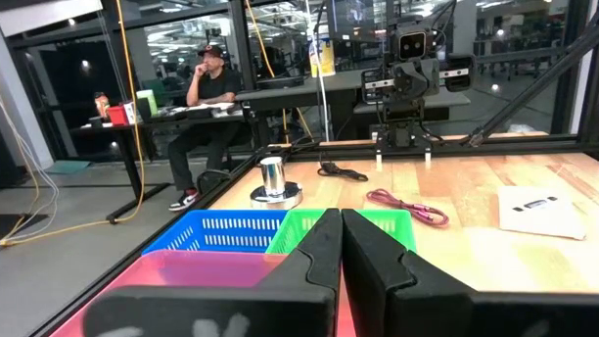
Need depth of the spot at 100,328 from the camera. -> About 0.037 meters
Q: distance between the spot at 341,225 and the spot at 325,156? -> About 0.695 meters
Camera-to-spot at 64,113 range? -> About 4.467 meters
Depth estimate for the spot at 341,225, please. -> About 0.091 meters
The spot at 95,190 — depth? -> About 3.724 meters
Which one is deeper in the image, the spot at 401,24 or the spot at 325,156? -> The spot at 325,156
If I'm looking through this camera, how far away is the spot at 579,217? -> About 0.422 meters
